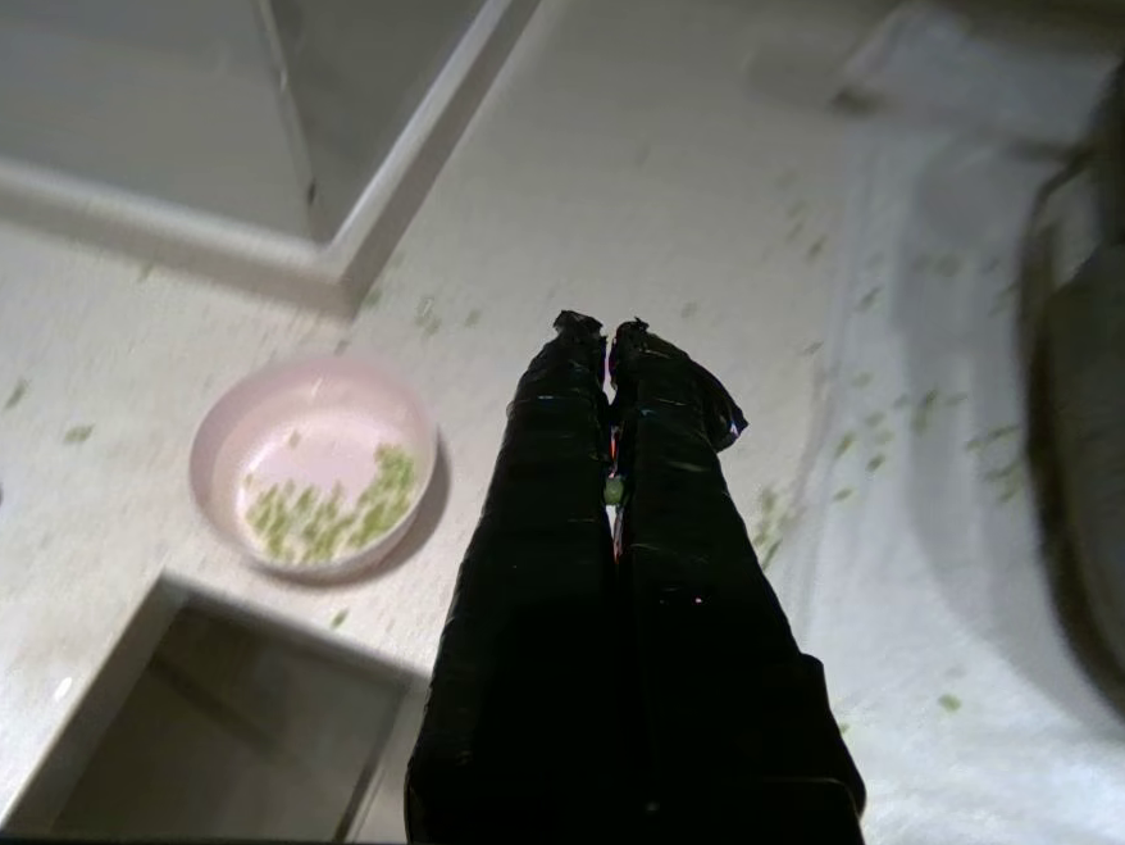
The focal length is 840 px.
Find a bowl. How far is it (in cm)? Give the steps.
Position in the image: (314, 446)
Edge pixels: (236, 544), (400, 380)
Apparent span = sqrt((400 - 236)^2 + (544 - 380)^2) = 232 px
Actual span: about 12.3 cm
Depth = focal length * actual span / apparent span = 840 * 12.3 / 232 = 44.5 cm
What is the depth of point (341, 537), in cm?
43.7
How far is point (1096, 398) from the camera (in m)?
0.385
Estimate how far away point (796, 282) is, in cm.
53.6
